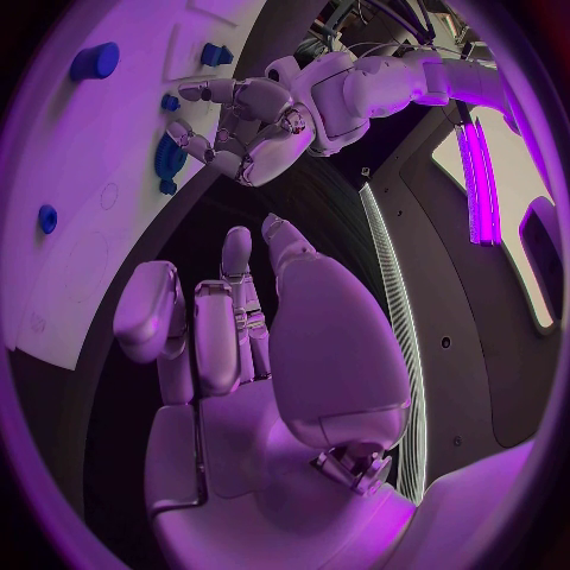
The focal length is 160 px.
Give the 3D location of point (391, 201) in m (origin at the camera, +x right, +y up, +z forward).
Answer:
(1.198, 0.724, 1.397)

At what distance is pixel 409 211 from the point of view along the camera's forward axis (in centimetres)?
116.8

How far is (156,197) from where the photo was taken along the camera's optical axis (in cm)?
17.3

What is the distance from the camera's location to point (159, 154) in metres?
0.13

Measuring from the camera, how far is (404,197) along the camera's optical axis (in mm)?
1261

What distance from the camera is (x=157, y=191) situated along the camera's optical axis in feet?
0.55

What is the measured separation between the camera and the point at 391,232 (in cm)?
127.3

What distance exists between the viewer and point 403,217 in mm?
1210

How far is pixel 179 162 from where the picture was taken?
0.16 m

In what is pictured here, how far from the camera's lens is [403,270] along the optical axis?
105.0cm
